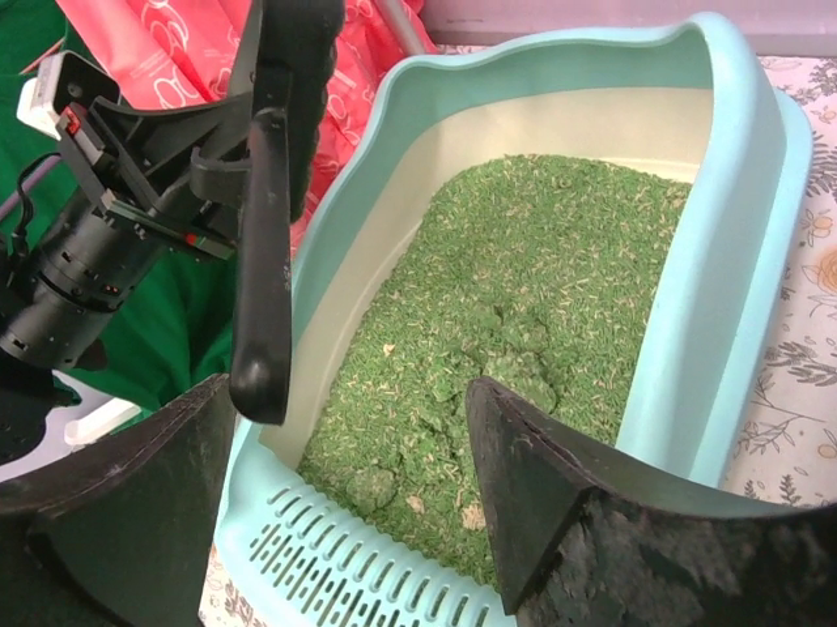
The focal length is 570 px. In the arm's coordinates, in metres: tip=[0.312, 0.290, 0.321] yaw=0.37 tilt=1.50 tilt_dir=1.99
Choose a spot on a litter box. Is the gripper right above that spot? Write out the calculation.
Litter box: pixel (654, 101)
Where the gripper would land: (350, 389)
Offset right in the image ~ 0.127 m
Offset up in the image ~ 0.312 m
Image right, in the arm's axes = (cos(yaw), sin(yaw)) = (cos(0.37), sin(0.37)) = (0.932, 0.362)
Image up, in the arm's axes = (-sin(yaw), cos(yaw)) = (-0.362, 0.932)
Move = offset right * image right + offset up * image up = 0.127 * (0.932, 0.362) + 0.312 * (-0.362, 0.932) = (0.005, 0.337) m
New position = tip + move = (0.312, 0.290) + (0.005, 0.337) = (0.317, 0.627) m
Distance to move = sqrt(0.005**2 + 0.337**2) = 0.337 m
Lined up (within 0.02 m)? 0.337 >= 0.02, so no
